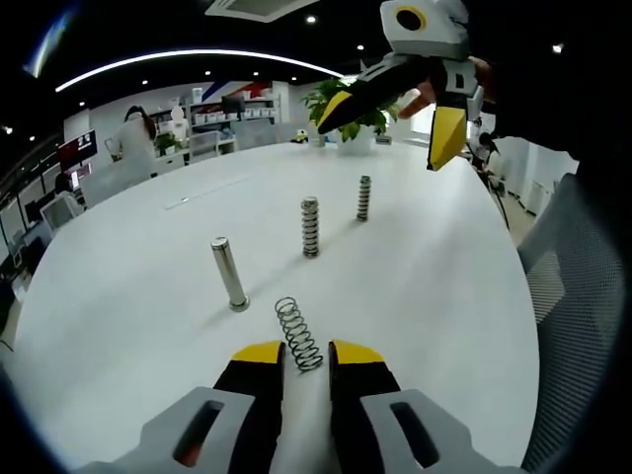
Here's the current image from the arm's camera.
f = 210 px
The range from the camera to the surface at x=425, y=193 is 382 mm.
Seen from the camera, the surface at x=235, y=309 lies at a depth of 146 mm.
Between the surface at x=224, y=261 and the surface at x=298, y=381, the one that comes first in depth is the surface at x=298, y=381.
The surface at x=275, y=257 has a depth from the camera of 204 mm.
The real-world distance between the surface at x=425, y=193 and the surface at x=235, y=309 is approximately 410 mm.
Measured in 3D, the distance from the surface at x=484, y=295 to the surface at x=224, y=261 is 221 mm.
